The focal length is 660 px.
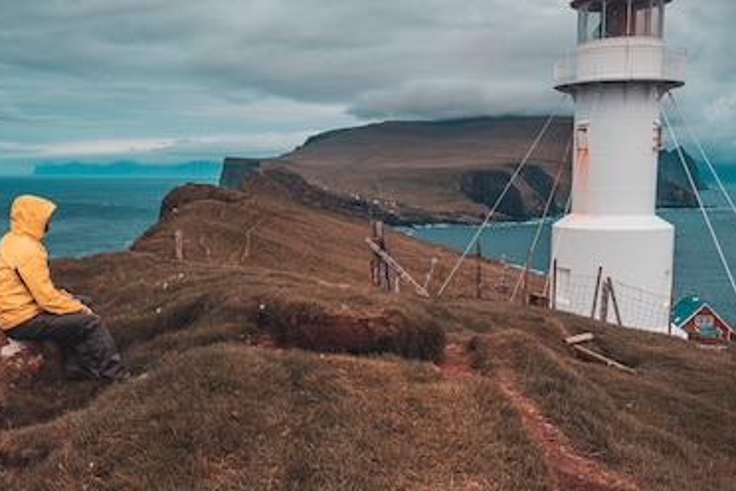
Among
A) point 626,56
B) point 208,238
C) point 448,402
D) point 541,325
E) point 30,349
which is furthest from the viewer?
point 208,238

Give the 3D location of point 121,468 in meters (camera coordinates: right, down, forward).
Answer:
(-2.82, 2.55, 7.38)

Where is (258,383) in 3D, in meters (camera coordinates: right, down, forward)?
(-1.55, 1.93, 9.17)

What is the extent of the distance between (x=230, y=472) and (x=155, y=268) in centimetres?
1604

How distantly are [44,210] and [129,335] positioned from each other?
4.08 meters

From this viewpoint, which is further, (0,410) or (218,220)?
(218,220)

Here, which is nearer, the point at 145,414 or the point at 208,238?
the point at 145,414

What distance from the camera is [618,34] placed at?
29063 mm

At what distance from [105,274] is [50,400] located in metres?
12.0

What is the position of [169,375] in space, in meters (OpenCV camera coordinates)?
(-2.92, 1.91, 9.53)

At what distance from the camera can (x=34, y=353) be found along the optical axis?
1122 cm

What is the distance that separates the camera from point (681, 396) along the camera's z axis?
15299 mm

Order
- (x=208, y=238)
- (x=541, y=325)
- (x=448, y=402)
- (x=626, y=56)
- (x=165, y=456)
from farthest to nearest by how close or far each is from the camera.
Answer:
(x=208, y=238)
(x=626, y=56)
(x=541, y=325)
(x=448, y=402)
(x=165, y=456)

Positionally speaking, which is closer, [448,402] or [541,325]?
[448,402]

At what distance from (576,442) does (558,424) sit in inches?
21.8

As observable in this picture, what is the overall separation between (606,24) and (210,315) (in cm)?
2352

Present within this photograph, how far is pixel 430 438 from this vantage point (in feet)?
27.0

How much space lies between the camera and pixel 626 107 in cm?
2885

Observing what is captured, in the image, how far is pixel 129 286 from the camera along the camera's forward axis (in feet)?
62.7

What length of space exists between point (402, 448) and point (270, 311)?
5666 mm

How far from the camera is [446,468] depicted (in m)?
7.56

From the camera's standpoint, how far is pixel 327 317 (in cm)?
1237

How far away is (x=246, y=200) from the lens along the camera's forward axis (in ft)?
211
